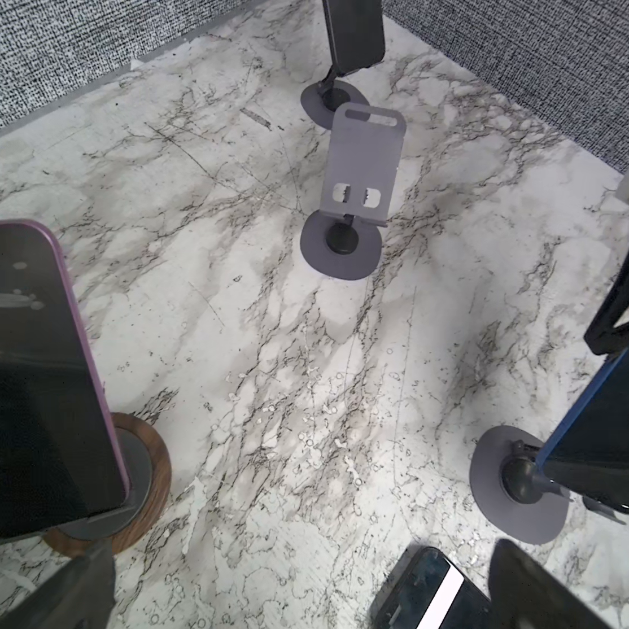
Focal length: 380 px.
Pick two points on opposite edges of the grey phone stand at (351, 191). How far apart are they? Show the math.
True span: about 5.6 cm
Endpoints: (323, 185), (390, 199)
Span in pixels = sqrt((390 - 323)^2 + (199 - 185)^2) = 68 px
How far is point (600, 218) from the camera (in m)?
0.44
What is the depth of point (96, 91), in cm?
41.4
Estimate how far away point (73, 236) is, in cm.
34.4
